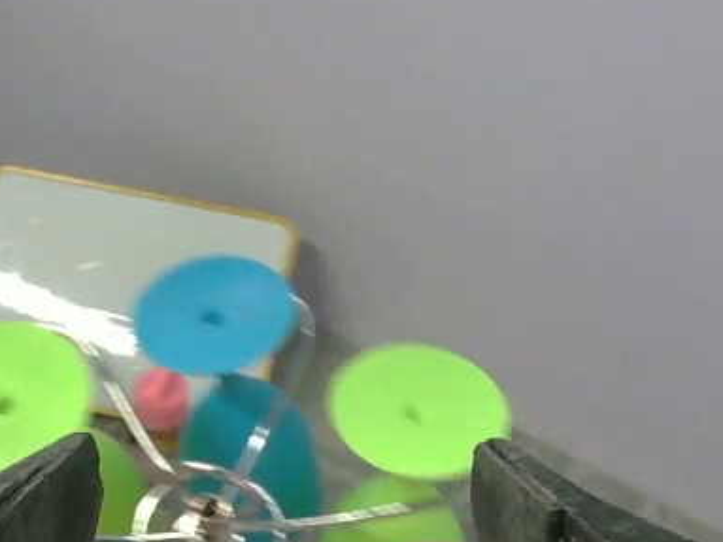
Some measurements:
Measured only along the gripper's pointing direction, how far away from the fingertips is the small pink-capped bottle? 26 cm
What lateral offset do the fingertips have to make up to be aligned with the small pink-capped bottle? 12 cm to the left
